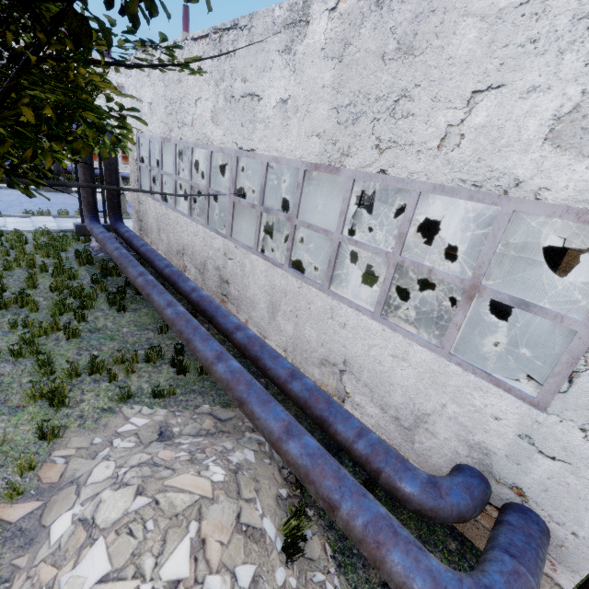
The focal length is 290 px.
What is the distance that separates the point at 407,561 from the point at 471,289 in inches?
138

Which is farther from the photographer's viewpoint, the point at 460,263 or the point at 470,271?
the point at 470,271

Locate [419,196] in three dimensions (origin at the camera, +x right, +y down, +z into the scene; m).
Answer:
(1.97, -1.54, 4.64)

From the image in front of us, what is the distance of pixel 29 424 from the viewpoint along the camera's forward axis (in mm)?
5395

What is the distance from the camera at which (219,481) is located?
13.6 feet

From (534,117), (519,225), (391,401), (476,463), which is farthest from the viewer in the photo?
(519,225)

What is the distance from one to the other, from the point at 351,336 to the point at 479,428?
8.36 ft

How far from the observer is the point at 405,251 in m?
10.1

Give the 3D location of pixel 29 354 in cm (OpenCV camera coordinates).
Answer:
(-620, 141, 691)

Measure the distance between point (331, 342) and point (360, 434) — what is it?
2.03 meters

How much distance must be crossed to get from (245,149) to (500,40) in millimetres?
5491

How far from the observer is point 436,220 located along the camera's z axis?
13.8 m

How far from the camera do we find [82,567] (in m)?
3.20

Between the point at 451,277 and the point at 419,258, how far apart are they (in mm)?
5749

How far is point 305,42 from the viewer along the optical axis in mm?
5668

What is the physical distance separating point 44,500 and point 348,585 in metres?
4.54

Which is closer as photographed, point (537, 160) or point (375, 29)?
point (537, 160)

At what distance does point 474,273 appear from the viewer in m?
4.22

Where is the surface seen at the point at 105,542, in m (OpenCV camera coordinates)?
(-2.14, 2.81, 3.34)

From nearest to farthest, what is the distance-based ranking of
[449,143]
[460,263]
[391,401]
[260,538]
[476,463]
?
[260,538], [449,143], [476,463], [391,401], [460,263]

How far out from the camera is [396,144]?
4.71m

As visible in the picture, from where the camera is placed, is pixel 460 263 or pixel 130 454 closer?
pixel 130 454

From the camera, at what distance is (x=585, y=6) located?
3.05 metres
